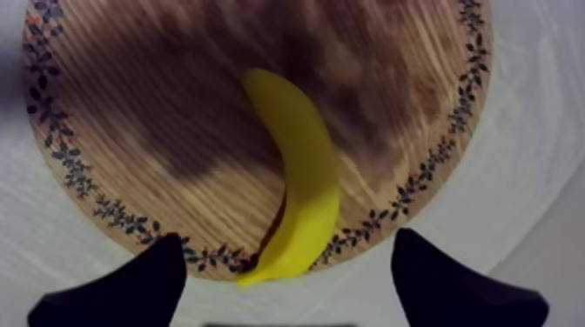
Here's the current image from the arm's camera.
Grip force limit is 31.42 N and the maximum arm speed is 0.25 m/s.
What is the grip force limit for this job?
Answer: 31.42 N
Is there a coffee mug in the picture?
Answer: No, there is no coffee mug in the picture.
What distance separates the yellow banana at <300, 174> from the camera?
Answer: 0.184m
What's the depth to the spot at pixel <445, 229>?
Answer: 0.294m
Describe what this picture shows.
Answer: A yellow banana lies on a round wooden board with a dark leafy vine pattern around its edge, set on a pale surface, with two dark gripper fingers at the bottom.
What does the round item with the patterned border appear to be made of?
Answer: It appears to be made of wood.
